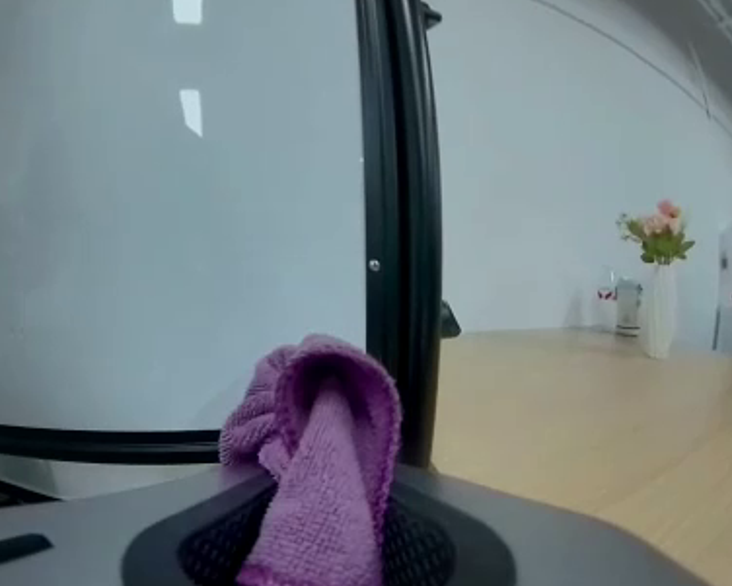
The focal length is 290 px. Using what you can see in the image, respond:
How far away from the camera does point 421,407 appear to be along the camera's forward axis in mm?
148

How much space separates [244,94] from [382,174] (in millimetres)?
82

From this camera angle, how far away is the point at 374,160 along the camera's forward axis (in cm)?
14.4

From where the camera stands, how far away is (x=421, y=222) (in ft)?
0.473

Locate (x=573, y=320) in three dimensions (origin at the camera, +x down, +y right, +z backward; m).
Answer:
(0.075, 0.644, -0.828)

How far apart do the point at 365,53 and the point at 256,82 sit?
0.063 metres

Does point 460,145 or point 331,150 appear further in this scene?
point 460,145

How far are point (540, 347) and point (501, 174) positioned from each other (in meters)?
0.463

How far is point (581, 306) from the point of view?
0.833 meters

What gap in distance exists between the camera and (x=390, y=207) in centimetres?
14.5

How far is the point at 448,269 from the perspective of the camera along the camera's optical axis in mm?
731

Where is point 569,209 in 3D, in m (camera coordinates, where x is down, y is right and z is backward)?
(-0.261, 0.628, -0.819)

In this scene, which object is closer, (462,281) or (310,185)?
(310,185)

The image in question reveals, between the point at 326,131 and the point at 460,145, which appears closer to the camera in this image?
the point at 326,131

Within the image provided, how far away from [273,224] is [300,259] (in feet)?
0.072

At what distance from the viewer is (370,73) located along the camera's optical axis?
5.59 inches

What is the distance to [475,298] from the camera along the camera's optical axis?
2.459 ft

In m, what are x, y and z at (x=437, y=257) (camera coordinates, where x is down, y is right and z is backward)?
(-0.018, 0.035, -0.146)

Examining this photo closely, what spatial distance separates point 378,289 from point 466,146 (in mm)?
745

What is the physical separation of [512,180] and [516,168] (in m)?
0.041

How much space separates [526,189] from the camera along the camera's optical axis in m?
0.776
